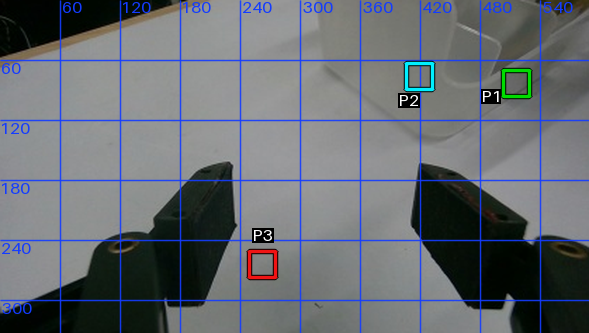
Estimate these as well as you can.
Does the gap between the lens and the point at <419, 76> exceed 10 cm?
Yes.

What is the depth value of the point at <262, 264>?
15.5 cm.

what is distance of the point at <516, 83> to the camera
20.7 cm.

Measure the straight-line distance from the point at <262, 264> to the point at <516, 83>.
20.6 cm.

